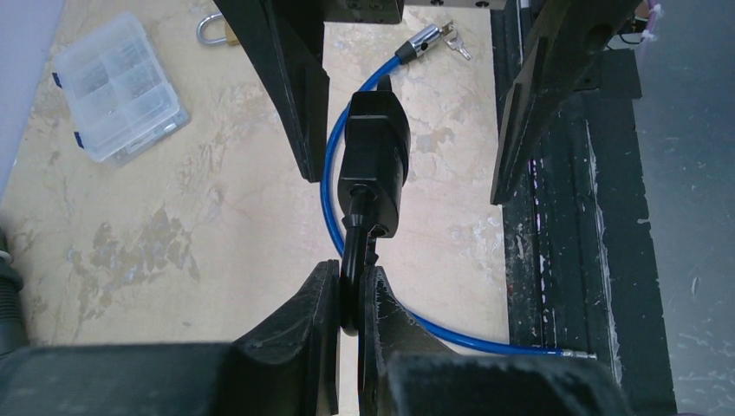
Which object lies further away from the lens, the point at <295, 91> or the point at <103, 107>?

The point at <103, 107>.

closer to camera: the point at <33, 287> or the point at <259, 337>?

The point at <259, 337>.

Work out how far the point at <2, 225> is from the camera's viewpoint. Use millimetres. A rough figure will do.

Around 531 mm.

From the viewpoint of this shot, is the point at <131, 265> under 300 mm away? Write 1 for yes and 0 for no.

0

